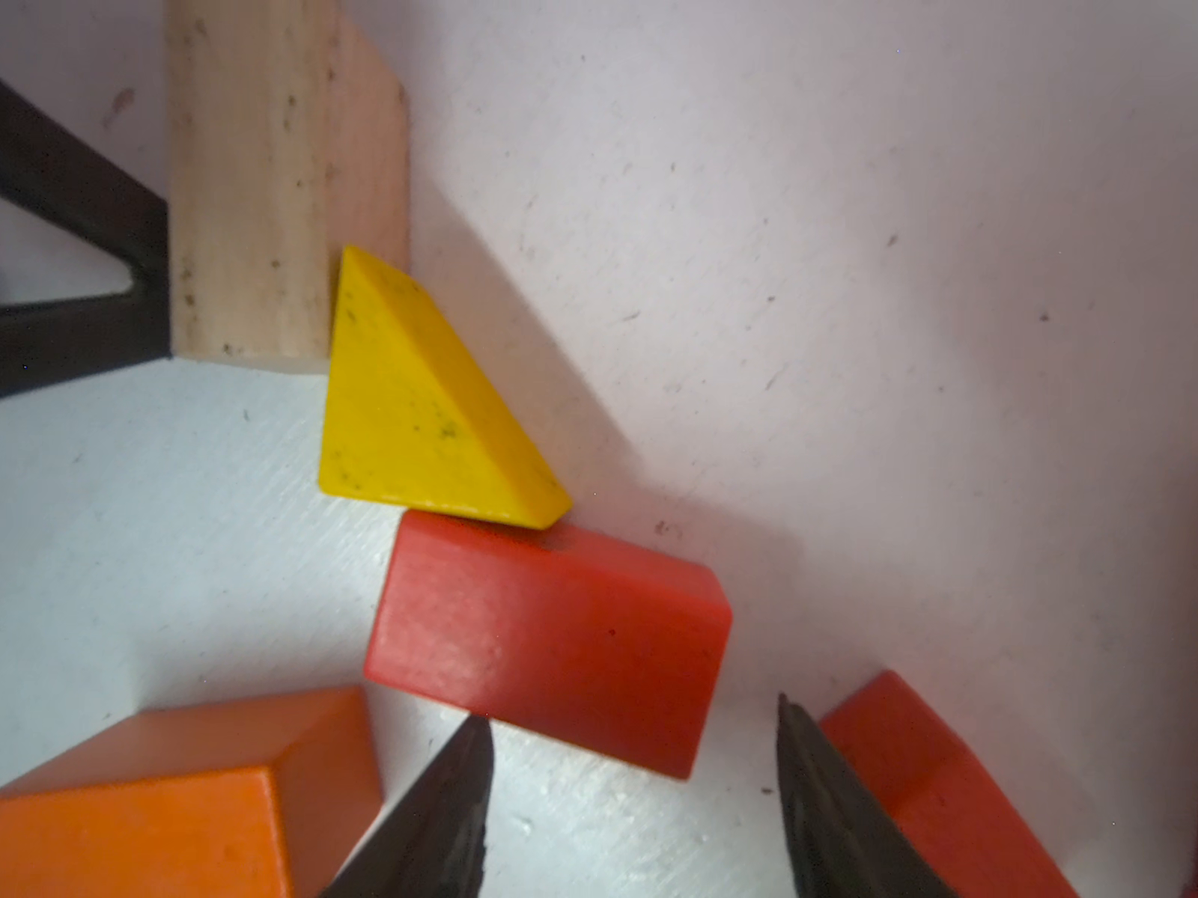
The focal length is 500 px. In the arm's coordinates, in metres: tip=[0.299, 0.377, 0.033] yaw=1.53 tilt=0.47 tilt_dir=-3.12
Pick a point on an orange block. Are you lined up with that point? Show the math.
Orange block: at (208, 799)
Where the gripper would land: (647, 735)
Offset right in the image ≈ -0.080 m
Offset up in the image ≈ -0.009 m
Image right, in the arm's axes = (cos(yaw), sin(yaw)) = (cos(1.53), sin(1.53)) = (0.041, 0.999)
Image up, in the arm's axes = (-sin(yaw), cos(yaw)) = (-0.999, 0.041)
Move = offset right × image right + offset up × image up = -0.080 × (0.041, 0.999) + (-0.009) × (-0.999, 0.041) = (0.006, -0.080) m
Goal = tip + move = (0.299, 0.377) + (0.006, -0.080) = (0.305, 0.297) m
Distance to move = √(0.006² + (-0.080)²) = 0.080 m
Lined up (within 0.02 m)? 0.080 ≥ 0.02, so no
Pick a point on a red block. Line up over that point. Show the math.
Red block: at (562, 631)
Where the gripper would land: (647, 735)
Offset right in the image ≈ -0.015 m
Offset up in the image ≈ 0.021 m
Image right, in the arm's axes = (cos(yaw), sin(yaw)) = (cos(1.53), sin(1.53)) = (0.041, 0.999)
Image up, in the arm's axes = (-sin(yaw), cos(yaw)) = (-0.999, 0.041)
Move = offset right × image right + offset up × image up = -0.015 × (0.041, 0.999) + 0.021 × (-0.999, 0.041) = (-0.022, -0.014) m
Goal = tip + move = (0.299, 0.377) + (-0.022, -0.014) = (0.277, 0.363) m
Distance to move = √((-0.022)² + (-0.014)²) = 0.026 m
Lined up before moving (within 0.02 m)? 0.026 ≥ 0.02, so no
